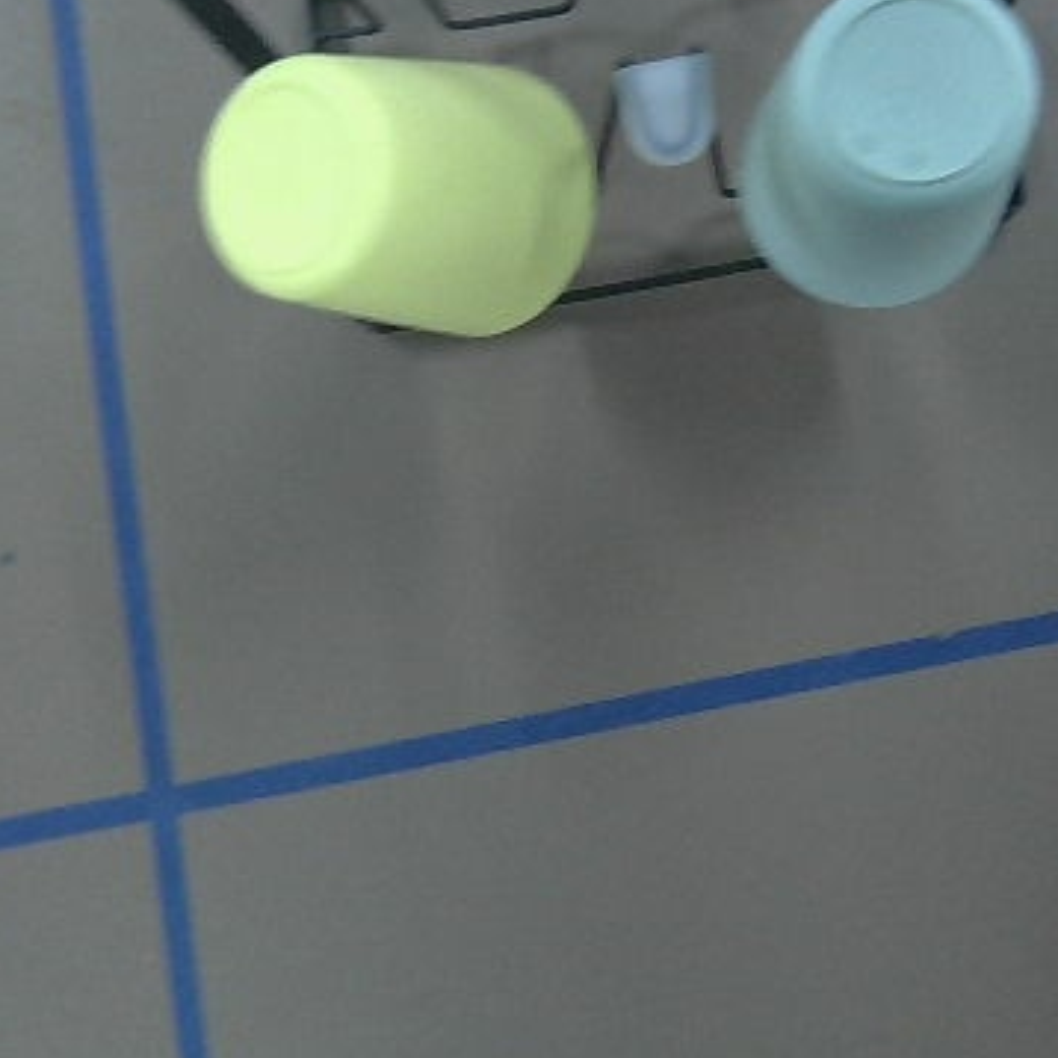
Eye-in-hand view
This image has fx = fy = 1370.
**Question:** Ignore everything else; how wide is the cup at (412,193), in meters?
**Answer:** Probably around 0.060 m.

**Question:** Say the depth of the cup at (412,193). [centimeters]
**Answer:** 29.7 cm or so.

